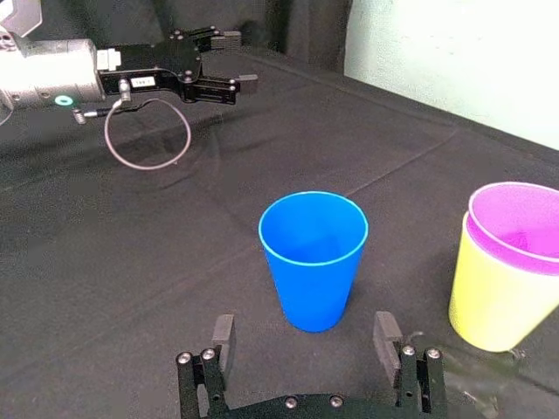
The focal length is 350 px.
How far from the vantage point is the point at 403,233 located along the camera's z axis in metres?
0.31

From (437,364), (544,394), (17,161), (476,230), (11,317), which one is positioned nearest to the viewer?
(437,364)

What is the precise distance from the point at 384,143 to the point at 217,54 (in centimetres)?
51.3

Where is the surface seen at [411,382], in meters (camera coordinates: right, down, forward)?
(0.053, 0.070, 0.141)

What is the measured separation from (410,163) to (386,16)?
587mm

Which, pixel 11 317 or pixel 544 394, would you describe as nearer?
pixel 544 394

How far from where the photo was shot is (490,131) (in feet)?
1.41

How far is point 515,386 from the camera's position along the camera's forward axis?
0.665 ft

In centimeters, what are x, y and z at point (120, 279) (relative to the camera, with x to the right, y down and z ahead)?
(-13.6, 5.4, 28.6)

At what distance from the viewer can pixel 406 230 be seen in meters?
0.31

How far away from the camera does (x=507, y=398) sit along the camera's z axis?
19.8 centimetres

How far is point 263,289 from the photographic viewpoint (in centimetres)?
26.9

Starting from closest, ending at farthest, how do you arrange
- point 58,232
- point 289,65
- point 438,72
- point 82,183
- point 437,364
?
point 437,364, point 58,232, point 82,183, point 289,65, point 438,72

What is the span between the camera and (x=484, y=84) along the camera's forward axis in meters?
0.68

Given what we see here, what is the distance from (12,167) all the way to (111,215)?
0.21 m

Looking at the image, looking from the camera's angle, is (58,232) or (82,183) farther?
(82,183)

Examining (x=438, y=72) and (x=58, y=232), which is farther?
(x=438, y=72)

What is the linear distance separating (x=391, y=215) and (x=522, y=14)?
524mm

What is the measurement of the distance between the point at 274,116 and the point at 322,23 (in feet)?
1.44

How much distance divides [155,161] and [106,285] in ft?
0.63

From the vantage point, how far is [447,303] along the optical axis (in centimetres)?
24.9

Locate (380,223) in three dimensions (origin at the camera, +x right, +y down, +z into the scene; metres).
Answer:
(0.090, 0.007, 0.319)

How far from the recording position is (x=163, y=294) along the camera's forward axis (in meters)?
0.27
